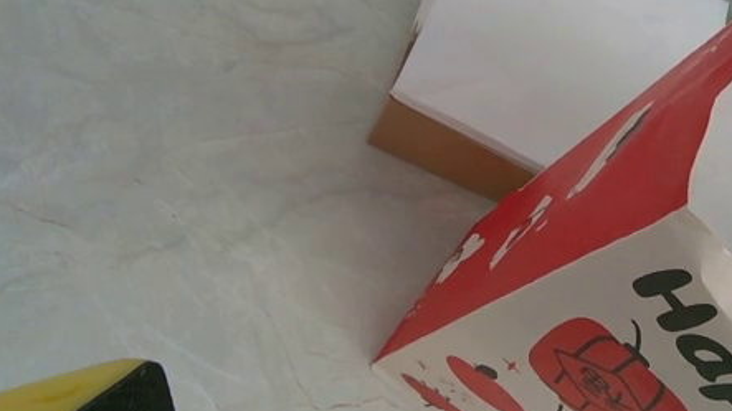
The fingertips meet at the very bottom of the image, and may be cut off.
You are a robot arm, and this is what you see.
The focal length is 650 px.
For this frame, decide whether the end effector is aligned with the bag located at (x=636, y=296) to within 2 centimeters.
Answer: No.
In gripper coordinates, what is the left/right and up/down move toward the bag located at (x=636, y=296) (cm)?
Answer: 3.9 centimeters right / 2.3 centimeters down.
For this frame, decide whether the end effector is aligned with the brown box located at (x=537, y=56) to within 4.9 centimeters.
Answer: No.
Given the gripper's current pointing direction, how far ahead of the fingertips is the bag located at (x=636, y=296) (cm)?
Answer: 5.0 centimeters.
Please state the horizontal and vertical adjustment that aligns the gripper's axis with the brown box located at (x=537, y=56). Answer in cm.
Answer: 4.7 centimeters right / 5.3 centimeters down.
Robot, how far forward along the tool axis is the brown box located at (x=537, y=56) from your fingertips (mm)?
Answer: 316 millimeters.
